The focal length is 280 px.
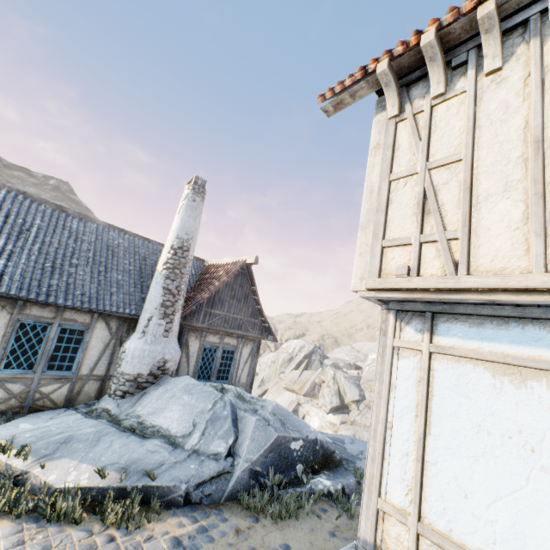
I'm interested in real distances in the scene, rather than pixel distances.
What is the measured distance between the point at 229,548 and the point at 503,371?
4.63m

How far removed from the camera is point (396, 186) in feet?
11.4

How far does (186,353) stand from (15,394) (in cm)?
435

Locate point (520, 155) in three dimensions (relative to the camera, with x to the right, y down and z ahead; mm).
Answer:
(2295, -1113, 2572)

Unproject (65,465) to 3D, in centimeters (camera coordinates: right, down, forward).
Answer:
(-381, 347, 501)

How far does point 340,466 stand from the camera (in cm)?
739

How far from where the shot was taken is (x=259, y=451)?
19.7 feet

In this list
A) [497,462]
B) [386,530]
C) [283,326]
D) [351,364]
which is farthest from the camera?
[283,326]

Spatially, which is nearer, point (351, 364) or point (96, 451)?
point (96, 451)

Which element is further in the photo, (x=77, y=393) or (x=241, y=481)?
(x=77, y=393)

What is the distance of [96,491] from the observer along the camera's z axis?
4.66 meters

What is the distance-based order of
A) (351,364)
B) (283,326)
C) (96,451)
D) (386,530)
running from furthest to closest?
(283,326) → (351,364) → (96,451) → (386,530)

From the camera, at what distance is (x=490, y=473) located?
2545 millimetres

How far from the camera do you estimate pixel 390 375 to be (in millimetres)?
3416

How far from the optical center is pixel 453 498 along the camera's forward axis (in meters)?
2.69

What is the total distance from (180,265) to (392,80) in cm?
731

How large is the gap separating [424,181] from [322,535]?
19.8ft

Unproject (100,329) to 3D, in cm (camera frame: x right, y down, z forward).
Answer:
(-526, 164, 827)

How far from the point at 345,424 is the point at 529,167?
3150cm

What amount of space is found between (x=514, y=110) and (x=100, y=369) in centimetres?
1042

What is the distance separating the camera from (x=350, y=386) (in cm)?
3177

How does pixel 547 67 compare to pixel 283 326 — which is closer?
pixel 547 67

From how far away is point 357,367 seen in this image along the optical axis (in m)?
36.4
